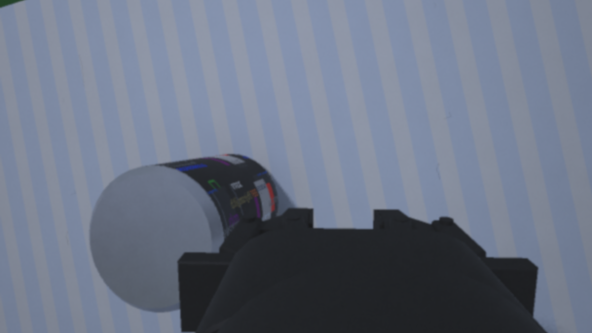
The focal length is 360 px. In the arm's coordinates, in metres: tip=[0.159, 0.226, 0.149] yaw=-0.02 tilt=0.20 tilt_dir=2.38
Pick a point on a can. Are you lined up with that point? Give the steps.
Can: pixel (171, 221)
Spot straight below the gripper: (358, 181)
Gap right in the image ≈ -0.085 m
Gap up in the image ≈ -0.008 m
Image right, in the arm's axes = (cos(yaw), sin(yaw)) = (cos(-0.02), sin(-0.02)) = (1.000, -0.020)
Image up, in the arm's axes = (-sin(yaw), cos(yaw)) = (0.020, 1.000)
Move = gap right * image right + gap up * image up = -0.085 * (1.000, -0.020) + (-0.008) * (0.020, 1.000) = (-0.085, -0.006) m
Target = tip + move = (0.159, 0.226) + (-0.085, -0.006) = (0.074, 0.220) m
Length of the move = sqrt((-0.085)^2 + (-0.006)^2) = 0.085 m
Lined up (within 0.02 m)? 0.085 >= 0.02, so no
